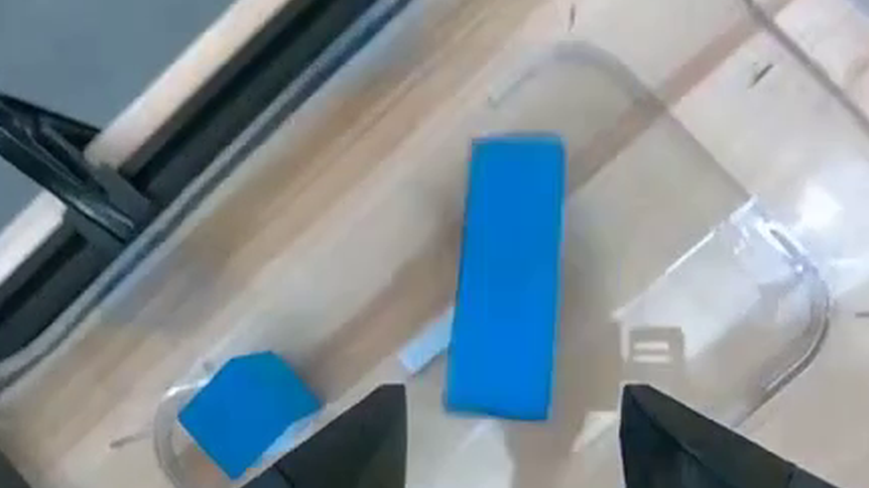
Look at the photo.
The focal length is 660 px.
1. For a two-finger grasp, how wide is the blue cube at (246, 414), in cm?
approx. 4.0cm
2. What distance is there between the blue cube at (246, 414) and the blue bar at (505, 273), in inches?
approx. 3.8in
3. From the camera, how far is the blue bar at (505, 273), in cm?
approx. 20.9cm
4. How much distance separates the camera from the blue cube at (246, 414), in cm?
approx. 21.7cm
